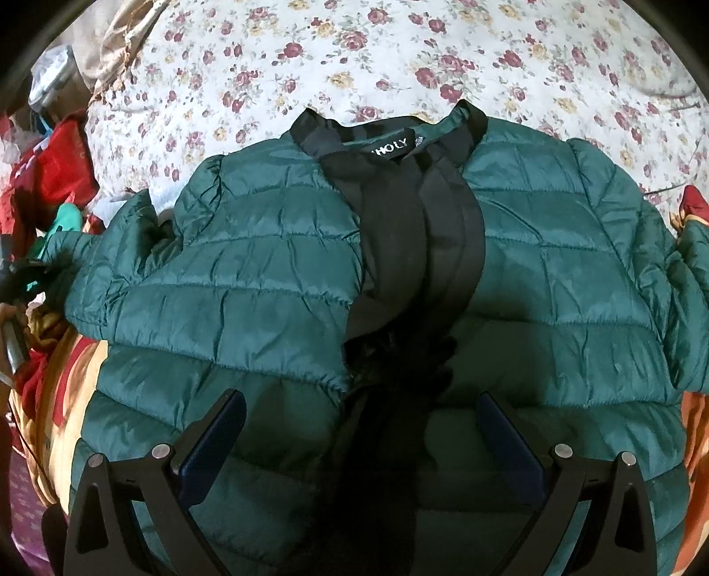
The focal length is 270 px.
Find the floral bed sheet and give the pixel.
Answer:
[355,57]

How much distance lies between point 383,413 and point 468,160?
0.191 meters

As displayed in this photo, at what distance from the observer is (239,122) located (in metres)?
0.262

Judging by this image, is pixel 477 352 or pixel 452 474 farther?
pixel 477 352

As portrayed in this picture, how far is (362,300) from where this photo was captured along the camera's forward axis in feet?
0.491

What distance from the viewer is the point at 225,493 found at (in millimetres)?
99

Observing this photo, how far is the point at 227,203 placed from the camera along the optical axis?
8.68 inches

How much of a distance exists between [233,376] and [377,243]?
0.112m

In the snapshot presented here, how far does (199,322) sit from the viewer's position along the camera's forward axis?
0.157 metres

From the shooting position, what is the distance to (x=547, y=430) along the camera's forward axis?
9.6 centimetres

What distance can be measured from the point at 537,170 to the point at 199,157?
406mm

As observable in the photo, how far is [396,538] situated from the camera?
0.265 feet

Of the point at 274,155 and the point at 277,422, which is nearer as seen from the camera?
the point at 277,422

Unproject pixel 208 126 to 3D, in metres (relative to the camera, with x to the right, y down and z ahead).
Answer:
(-0.209, -0.264, 0.275)

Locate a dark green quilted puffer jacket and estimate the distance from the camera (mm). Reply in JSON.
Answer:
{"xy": [554, 266], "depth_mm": 138}

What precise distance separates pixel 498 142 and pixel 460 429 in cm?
21.4

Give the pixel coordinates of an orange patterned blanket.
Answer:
(58,355)

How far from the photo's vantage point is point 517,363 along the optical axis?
0.390 feet

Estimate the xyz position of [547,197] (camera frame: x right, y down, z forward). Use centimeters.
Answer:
(14.1, -8.6, 15.4)
